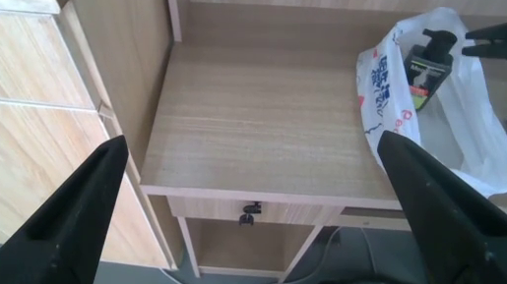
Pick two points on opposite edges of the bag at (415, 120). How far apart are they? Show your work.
Actual span ≈ 17.7 cm
Opposite edges: (367, 138), (487, 94)
Span in pixels = √((487 − 367)² + (138 − 94)²) = 128 px
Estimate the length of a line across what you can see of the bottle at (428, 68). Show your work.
Actual span ≈ 6.3 cm
Opposite edges: (409, 55), (444, 78)
Span in pixels = √((444 − 409)² + (78 − 55)²) = 42 px
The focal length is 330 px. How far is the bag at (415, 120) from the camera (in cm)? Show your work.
Depth = focal length × actual span ÷ span in pixels = 330 × 17.7 ÷ 128 = 45.6 cm
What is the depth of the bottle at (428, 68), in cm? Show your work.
Depth = focal length × actual span ÷ span in pixels = 330 × 6.3 ÷ 42 = 49.5 cm
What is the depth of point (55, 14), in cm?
29.9
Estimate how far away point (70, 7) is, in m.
0.309
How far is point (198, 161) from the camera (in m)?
0.493
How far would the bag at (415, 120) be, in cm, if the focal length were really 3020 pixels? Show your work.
Depth = focal length × actual span ÷ span in pixels = 3020 × 17.7 ÷ 128 = 417.6 cm
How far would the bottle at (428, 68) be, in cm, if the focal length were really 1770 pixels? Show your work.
Depth = focal length × actual span ÷ span in pixels = 1770 × 6.3 ÷ 42 = 265.5 cm
